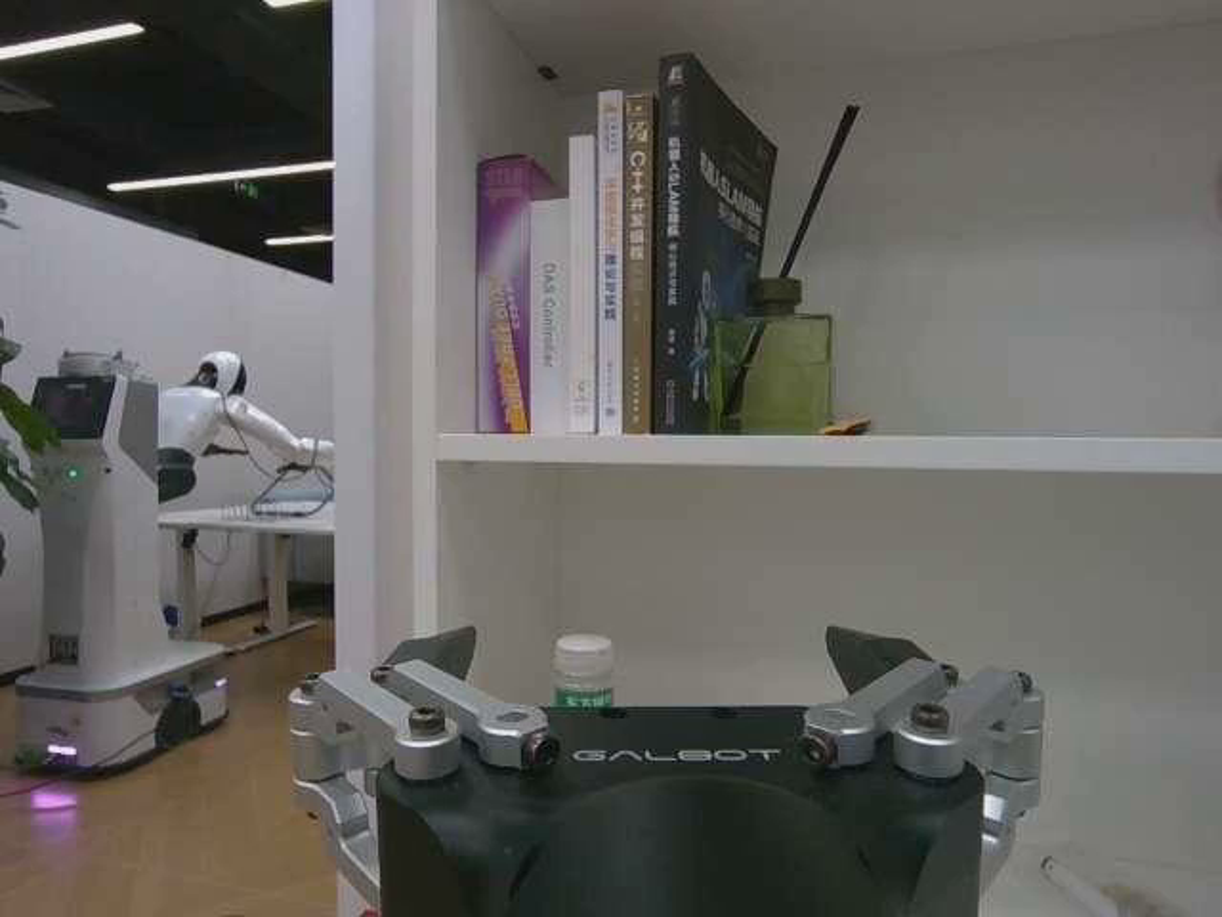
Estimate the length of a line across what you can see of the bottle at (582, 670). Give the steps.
Real size ≈ 3.9 cm
Opposite edges: (554, 670), (611, 670)
Size in the image = 611 - 554 = 57 px
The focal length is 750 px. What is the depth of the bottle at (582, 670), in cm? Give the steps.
Distance = focal length × real size / size in the image = 750 × 3.9 / 57 = 51.3 cm
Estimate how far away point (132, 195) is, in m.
7.070
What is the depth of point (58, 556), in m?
2.359
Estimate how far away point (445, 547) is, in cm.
51.6
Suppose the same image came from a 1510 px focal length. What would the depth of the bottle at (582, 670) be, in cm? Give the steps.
Distance = focal length × real size / size in the image = 1510 × 3.9 / 57 = 103.3 cm
